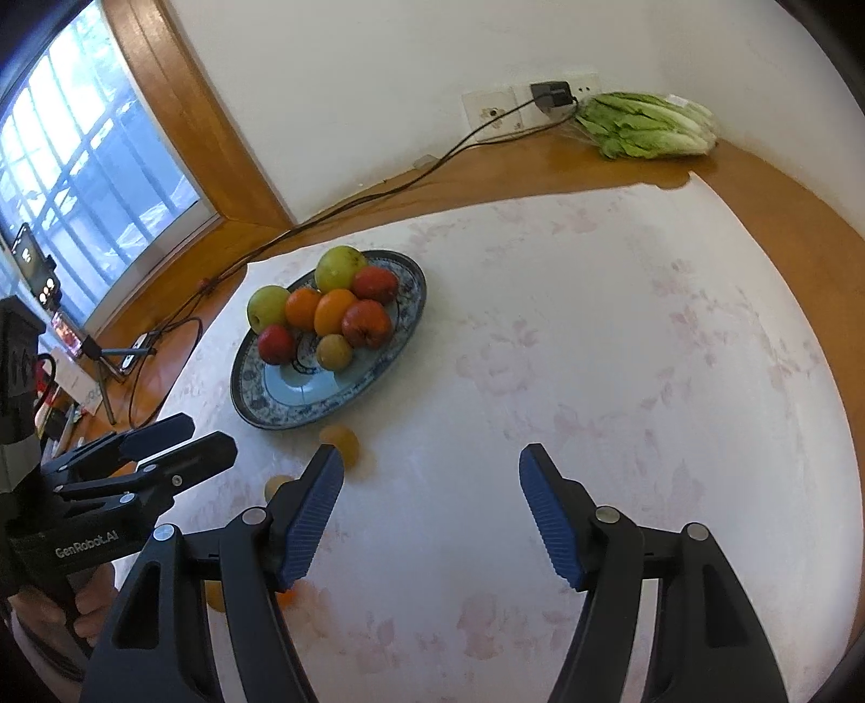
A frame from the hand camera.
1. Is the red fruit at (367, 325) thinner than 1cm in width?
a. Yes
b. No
b.
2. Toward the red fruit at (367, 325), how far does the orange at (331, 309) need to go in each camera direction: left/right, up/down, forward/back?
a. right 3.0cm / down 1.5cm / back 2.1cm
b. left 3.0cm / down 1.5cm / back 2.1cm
a.
